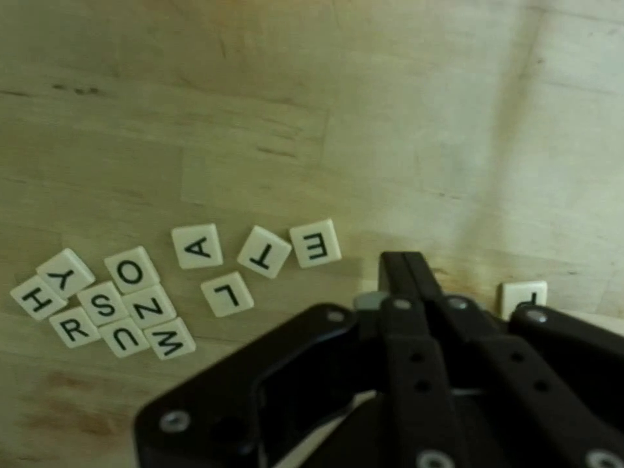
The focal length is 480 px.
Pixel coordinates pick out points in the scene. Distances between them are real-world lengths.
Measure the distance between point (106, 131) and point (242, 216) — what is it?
0.062m

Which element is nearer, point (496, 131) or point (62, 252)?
point (496, 131)

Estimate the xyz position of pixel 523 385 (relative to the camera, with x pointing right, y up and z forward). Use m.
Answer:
(0.039, -0.028, 0.088)

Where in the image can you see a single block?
(520, 296)

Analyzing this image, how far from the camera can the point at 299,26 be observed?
6.79 inches

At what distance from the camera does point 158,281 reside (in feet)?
0.703

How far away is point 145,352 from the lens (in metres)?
0.231

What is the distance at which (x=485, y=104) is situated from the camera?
0.181 metres

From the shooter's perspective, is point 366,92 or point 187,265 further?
point 187,265

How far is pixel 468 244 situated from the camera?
0.204 metres

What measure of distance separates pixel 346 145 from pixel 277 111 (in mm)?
30

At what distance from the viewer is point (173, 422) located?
85 millimetres

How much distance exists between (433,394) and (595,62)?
0.151m

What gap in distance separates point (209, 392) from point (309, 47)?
0.427 feet

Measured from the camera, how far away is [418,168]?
0.192 metres

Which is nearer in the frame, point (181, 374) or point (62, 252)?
point (62, 252)

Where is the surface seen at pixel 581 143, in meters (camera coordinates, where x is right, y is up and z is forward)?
(0.105, 0.035, 0.186)

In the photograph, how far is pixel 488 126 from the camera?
0.185m
